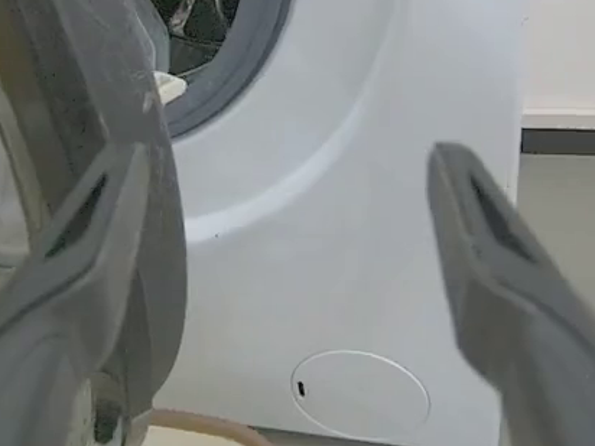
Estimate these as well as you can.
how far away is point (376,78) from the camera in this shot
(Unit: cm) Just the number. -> 43.6
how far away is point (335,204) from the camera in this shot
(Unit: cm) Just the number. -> 49.3
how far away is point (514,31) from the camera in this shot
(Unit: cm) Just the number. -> 38.9
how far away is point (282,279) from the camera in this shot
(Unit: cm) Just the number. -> 54.6
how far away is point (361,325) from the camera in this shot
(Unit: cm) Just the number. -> 56.0
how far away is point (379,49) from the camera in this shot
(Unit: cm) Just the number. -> 43.1
